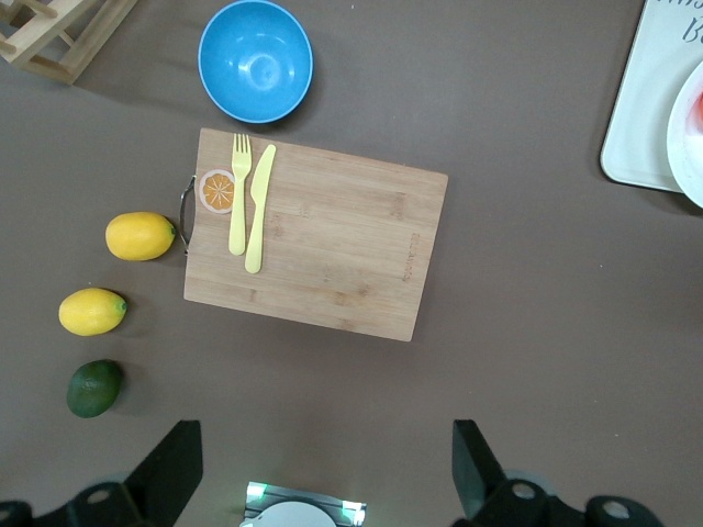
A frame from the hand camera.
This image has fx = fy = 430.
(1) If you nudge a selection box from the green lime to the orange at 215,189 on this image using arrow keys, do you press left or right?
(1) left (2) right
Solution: 2
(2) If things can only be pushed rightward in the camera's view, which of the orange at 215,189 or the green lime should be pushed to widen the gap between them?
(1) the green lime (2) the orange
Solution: 2
